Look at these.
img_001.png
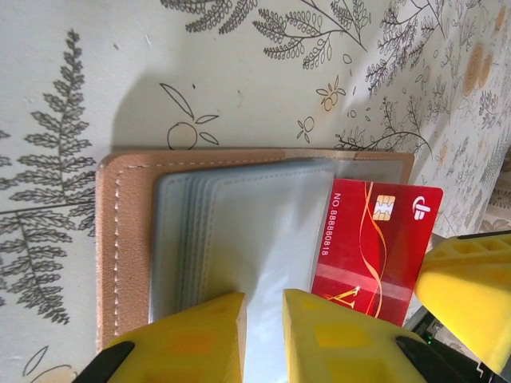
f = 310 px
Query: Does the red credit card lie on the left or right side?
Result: right
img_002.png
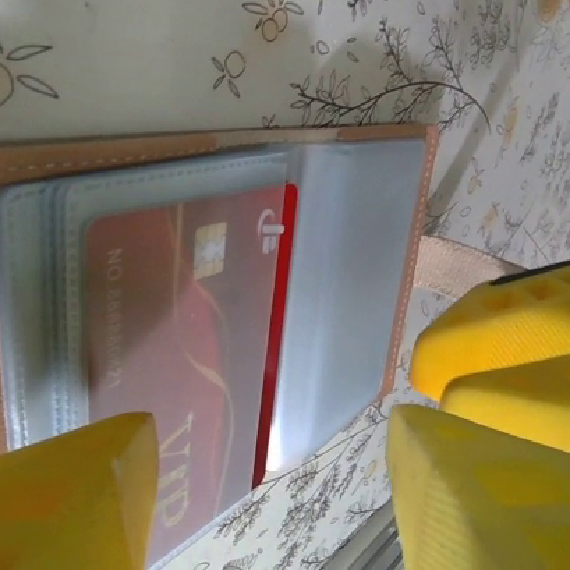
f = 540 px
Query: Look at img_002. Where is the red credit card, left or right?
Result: left
